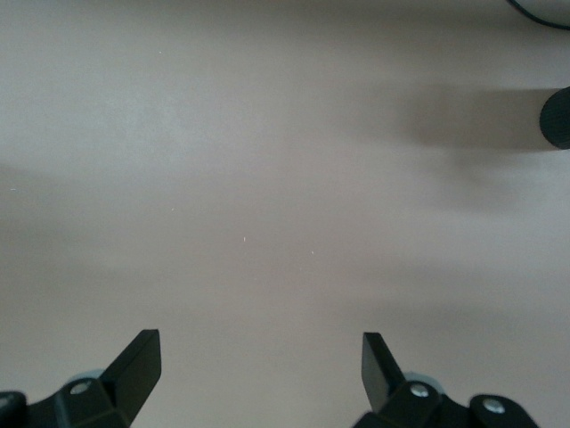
1. I want to know how far pixel [467, 110] is from the camera. Report lengths in mm. Leave out the unit.
546
2. What depth does the camera see pixel [150, 124] at, in mm? Leave out the unit.
566
3. Would you say pixel [302, 94] sits under 410mm away from the camera? Write 1 for yes and 0 for no.
0
